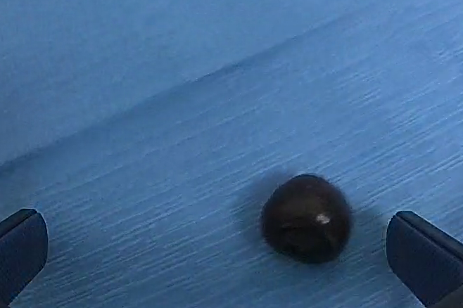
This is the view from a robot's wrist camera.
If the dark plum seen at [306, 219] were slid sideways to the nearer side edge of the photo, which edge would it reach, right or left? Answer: right
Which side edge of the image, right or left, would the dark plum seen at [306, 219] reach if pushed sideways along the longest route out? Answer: left
